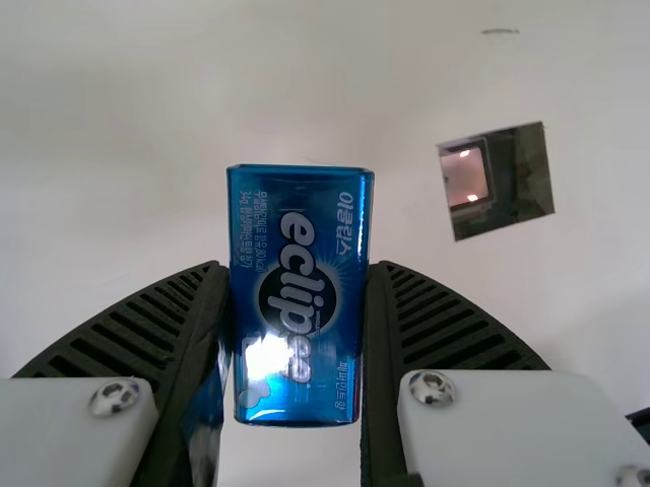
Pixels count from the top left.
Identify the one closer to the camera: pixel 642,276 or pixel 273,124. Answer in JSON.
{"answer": "pixel 273,124"}
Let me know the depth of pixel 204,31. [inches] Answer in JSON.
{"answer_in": 8}
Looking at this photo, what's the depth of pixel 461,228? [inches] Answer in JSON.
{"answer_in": 10}
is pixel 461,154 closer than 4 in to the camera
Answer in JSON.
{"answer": false}
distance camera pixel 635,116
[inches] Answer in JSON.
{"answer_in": 10}
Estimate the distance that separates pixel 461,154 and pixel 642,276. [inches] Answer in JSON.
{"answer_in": 6}
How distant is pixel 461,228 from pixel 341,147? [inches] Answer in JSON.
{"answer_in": 3}
